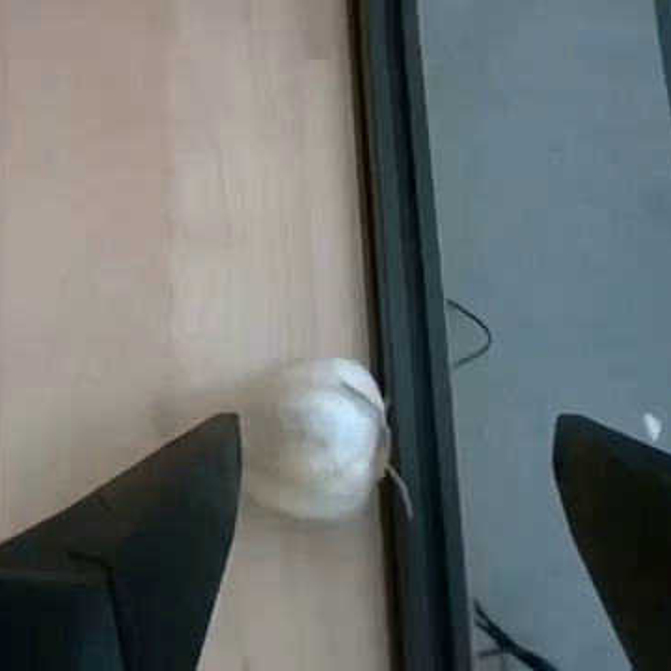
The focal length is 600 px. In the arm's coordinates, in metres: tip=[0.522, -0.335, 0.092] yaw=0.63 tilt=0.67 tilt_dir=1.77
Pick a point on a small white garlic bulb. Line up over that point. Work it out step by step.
Small white garlic bulb: at (310, 438)
Where the gripper would land: (332, 451)
Error right in the image ≈ -0.005 m
Error up in the image ≈ 0.004 m
Image right, in the arm's axes = (cos(yaw), sin(yaw)) = (cos(0.63), sin(0.63)) = (0.808, 0.589)
Image up, in the arm's axes = (-sin(yaw), cos(yaw)) = (-0.589, 0.808)
Move = error right · image right + error up · image up = -0.005 · (0.808, 0.589) + 0.004 · (-0.589, 0.808) = (-0.006, 0.000) m
Target = tip + move = (0.522, -0.335) + (-0.006, 0.000) = (0.516, -0.335) m
Distance to move = √((-0.006)² + 0.000²) = 0.006 m
Lined up before moving (within 0.02 m)? 0.006 < 0.02, so yes
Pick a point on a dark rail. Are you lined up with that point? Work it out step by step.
Dark rail: at (394, 222)
Where the gripper would land: (332, 451)
Error right in the image ≈ 0.028 m
Error up in the image ≈ 0.075 m
Image right, in the arm's axes = (cos(yaw), sin(yaw)) = (cos(0.63), sin(0.63)) = (0.808, 0.589)
Image up, in the arm's axes = (-sin(yaw), cos(yaw)) = (-0.589, 0.808)
Move = error right · image right + error up · image up = 0.028 · (0.808, 0.589) + 0.075 · (-0.589, 0.808) = (-0.022, 0.077) m
Target = tip + move = (0.522, -0.335) + (-0.022, 0.077) = (0.500, -0.258) m
Distance to move = √((-0.022)² + 0.077²) = 0.080 m
Lined up (within 0.02 m)? 0.080 ≥ 0.02, so no
